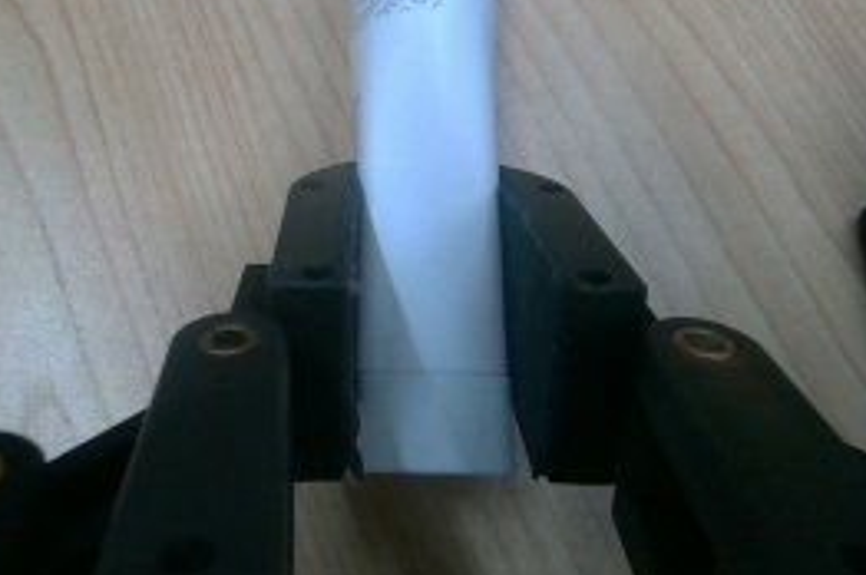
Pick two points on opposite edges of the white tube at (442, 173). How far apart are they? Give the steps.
True size ≈ 1.9 cm
Edge pixels: (359, 174), (498, 173)
Size in the image = sqrt((498 - 359)^2 + (174 - 173)^2) = 139 px
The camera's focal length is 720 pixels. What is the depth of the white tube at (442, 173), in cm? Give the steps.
Distance = focal length * true size / size in the image = 720 * 1.9 / 139 = 9.8 cm
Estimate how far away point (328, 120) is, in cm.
12.2
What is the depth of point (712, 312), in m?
0.114
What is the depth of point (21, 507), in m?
0.056
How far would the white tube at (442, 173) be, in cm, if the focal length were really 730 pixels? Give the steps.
Distance = focal length * true size / size in the image = 730 * 1.9 / 139 = 10.0 cm
